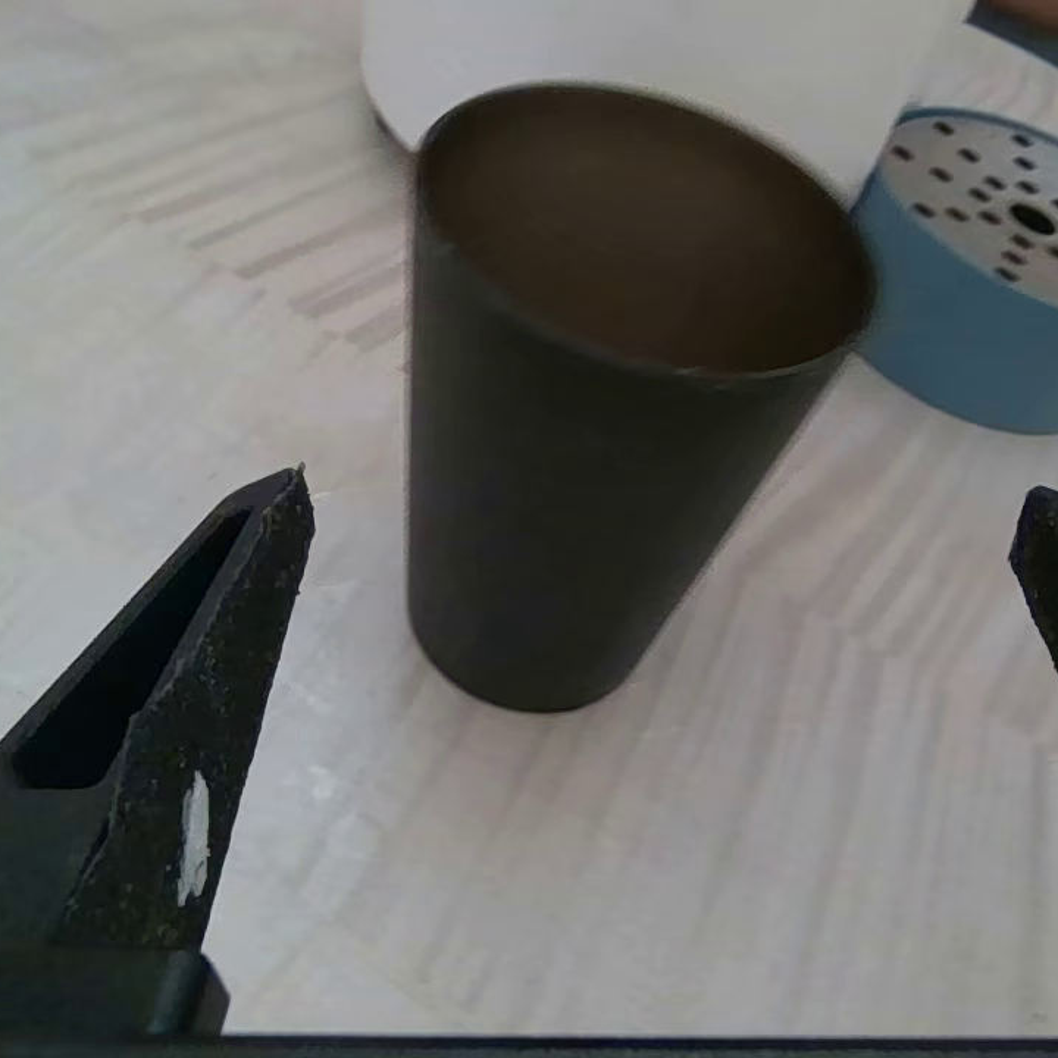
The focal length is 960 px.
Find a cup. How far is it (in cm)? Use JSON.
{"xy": [594, 396], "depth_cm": 15.2}
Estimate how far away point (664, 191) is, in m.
0.196
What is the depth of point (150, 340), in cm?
28.5
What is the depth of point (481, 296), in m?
0.150
